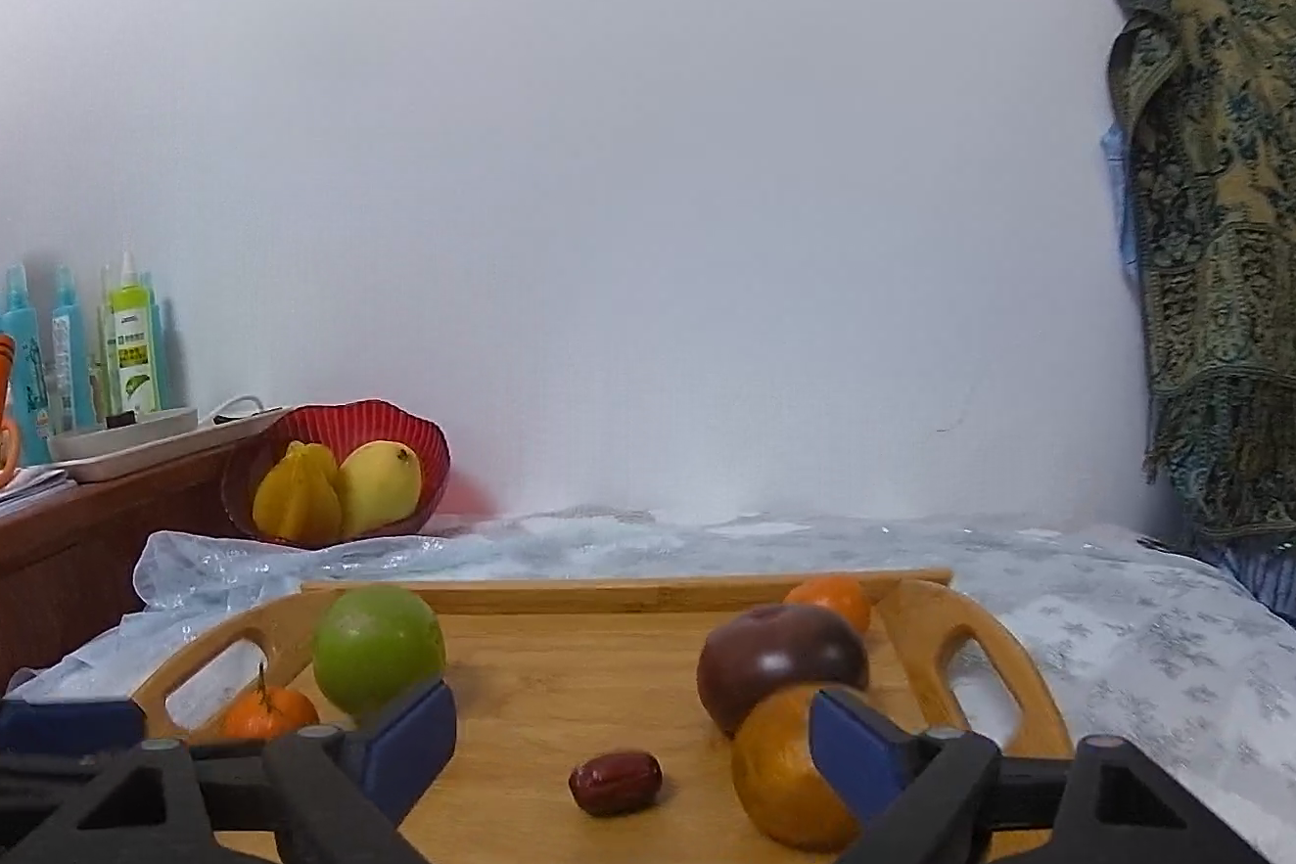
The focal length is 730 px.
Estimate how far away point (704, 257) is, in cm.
67.4
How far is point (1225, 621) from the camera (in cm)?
34.0
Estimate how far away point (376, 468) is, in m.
0.579
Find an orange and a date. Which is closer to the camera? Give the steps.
Orange: at (791, 779), depth ≈ 19.8 cm
Date: at (615, 781), depth ≈ 23.0 cm
Compare the depths: 19.8 < 23.0
Answer: orange
